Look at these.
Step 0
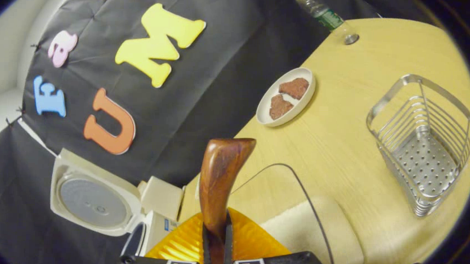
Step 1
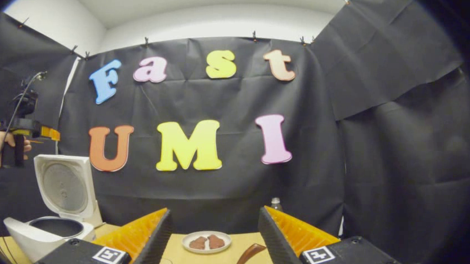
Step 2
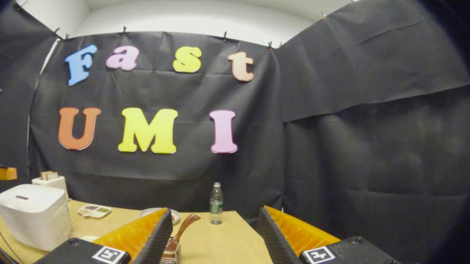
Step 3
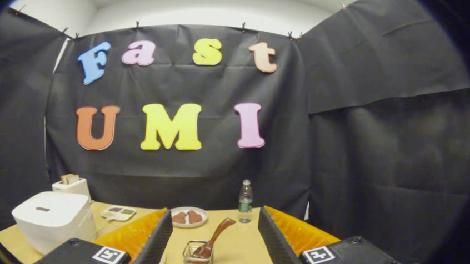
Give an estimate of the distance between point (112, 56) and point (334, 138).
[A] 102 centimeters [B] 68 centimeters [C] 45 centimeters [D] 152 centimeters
D
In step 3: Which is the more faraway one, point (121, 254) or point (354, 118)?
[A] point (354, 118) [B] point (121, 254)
A
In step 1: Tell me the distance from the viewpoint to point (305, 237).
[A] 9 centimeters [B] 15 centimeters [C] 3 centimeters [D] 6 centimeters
A
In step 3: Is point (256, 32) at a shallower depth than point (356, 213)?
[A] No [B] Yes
A
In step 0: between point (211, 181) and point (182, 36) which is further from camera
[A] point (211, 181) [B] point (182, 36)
B
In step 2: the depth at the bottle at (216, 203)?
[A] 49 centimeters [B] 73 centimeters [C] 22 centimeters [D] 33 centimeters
B
